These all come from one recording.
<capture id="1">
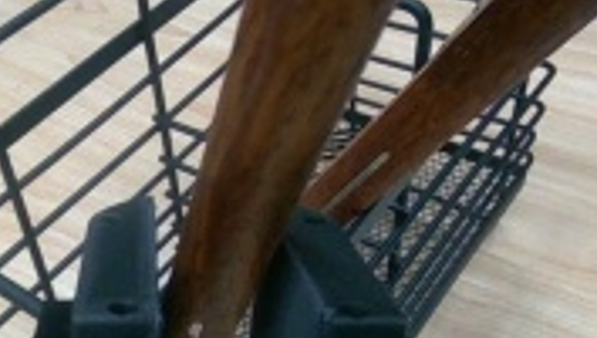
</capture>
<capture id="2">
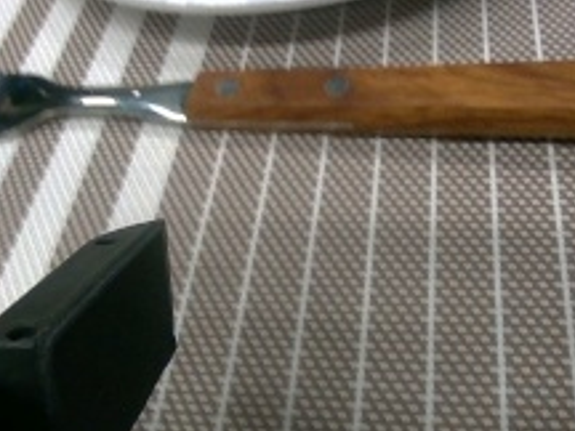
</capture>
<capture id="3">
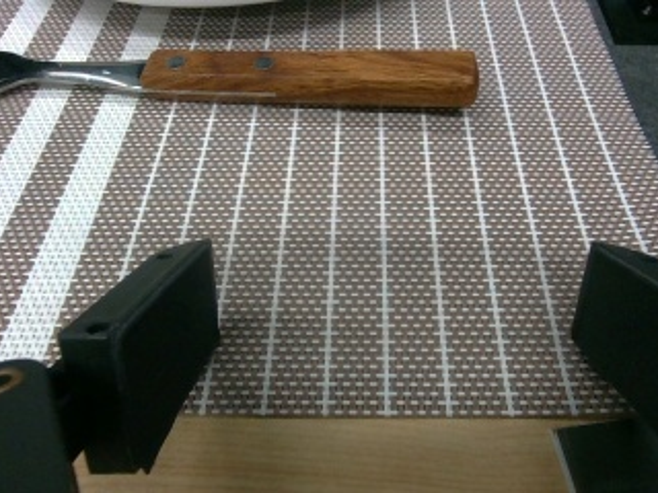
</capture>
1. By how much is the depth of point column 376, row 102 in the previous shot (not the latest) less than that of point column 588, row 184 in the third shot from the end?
20.7 centimetres.
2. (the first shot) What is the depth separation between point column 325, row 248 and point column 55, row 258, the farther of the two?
Around 20.9 centimetres.
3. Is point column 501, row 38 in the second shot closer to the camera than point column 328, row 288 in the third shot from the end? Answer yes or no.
No.
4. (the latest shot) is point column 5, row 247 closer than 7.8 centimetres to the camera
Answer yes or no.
No.
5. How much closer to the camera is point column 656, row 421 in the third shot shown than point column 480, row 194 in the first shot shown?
21.7 centimetres.
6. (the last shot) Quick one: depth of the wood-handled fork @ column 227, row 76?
Around 13.0 centimetres.
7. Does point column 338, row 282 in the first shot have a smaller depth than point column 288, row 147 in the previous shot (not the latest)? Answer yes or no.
Yes.
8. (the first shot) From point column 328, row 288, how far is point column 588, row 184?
Around 27.7 centimetres.
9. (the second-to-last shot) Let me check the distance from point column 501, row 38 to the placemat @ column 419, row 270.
Around 6.8 centimetres.
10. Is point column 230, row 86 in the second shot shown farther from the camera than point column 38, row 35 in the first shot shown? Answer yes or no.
No.
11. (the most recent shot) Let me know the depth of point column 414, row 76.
Around 12.3 centimetres.
